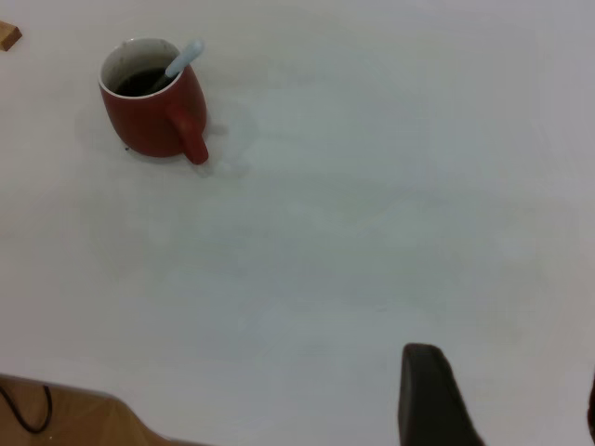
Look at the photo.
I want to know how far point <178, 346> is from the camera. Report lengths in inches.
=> 19.4 inches.
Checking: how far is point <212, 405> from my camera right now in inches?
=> 18.4 inches.
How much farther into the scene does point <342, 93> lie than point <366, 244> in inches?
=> 3.7 inches.
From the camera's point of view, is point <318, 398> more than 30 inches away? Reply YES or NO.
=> NO.
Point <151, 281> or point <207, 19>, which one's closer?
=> Point <151, 281>.
